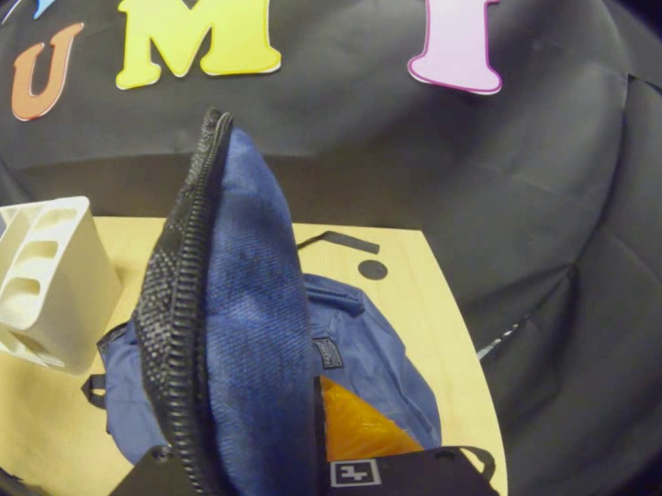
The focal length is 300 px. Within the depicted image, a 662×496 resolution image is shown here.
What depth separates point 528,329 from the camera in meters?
0.728

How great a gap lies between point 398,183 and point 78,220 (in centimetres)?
57.8

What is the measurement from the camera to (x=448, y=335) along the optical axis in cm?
45.1

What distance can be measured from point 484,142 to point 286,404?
0.635 meters

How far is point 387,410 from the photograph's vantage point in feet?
0.947

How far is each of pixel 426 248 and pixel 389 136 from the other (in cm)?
28.3

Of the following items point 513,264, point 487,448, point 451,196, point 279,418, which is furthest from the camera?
point 513,264

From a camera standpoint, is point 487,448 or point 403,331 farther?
point 403,331

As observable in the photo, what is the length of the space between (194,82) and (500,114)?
596mm

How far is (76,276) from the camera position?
1.035ft

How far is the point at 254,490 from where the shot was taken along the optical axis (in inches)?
1.67

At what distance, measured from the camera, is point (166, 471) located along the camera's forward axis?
0.167 ft

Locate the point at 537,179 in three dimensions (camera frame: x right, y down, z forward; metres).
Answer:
(0.469, -0.188, 0.554)

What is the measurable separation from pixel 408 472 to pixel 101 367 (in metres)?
0.473

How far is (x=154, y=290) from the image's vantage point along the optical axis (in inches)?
2.16

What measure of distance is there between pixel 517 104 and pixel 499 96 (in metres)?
0.045

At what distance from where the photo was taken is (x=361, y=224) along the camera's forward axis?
2.221 feet

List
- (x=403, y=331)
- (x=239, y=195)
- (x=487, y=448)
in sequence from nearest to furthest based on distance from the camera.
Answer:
(x=239, y=195) → (x=487, y=448) → (x=403, y=331)

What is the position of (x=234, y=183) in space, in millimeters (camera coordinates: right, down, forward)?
(-26, -20, 78)

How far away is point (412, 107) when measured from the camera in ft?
1.622

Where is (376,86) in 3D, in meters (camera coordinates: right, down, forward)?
(0.089, -0.332, 0.473)

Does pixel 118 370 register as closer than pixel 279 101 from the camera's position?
Yes

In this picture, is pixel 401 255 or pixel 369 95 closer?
pixel 369 95
